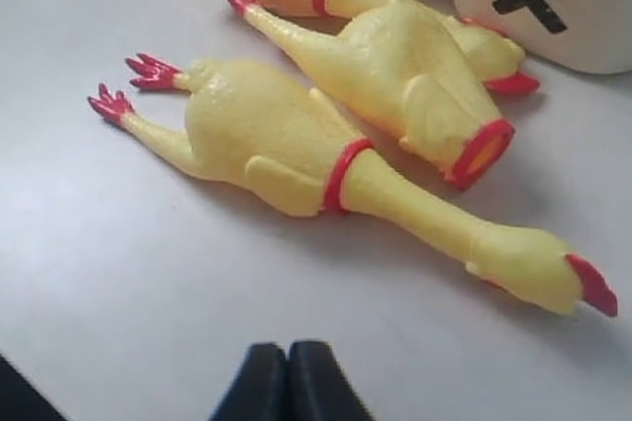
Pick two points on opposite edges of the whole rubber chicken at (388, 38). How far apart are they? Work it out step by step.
Actual span ≈ 7.9 cm
Edges: (334, 98), (420, 4)
Span in the image = √((420 − 334)² + (98 − 4)²) = 127 px
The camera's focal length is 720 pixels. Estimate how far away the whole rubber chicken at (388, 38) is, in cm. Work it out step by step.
Depth = focal length × actual span / span in the image = 720 × 7.9 / 127 = 44.8 cm
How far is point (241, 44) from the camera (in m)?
0.561
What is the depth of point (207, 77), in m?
0.433
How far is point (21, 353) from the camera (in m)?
0.427
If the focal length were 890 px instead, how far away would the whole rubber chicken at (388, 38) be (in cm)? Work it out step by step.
Depth = focal length × actual span / span in the image = 890 × 7.9 / 127 = 55.4 cm
